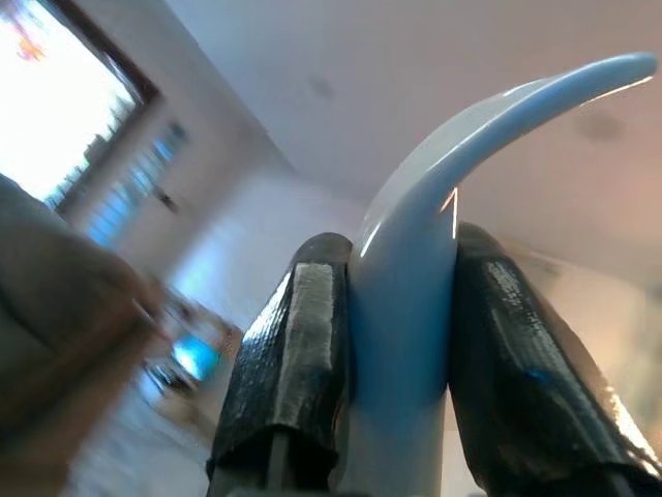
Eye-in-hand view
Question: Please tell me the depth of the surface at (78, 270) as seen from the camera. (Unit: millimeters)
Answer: around 834 millimeters

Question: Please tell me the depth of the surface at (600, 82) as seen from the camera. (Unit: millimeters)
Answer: around 69 millimeters

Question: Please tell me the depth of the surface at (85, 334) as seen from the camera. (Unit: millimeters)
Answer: around 846 millimeters

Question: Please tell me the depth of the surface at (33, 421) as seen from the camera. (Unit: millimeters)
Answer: around 808 millimeters

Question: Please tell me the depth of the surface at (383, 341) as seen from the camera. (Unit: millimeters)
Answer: around 76 millimeters

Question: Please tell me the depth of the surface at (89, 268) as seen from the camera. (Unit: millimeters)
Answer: around 847 millimeters

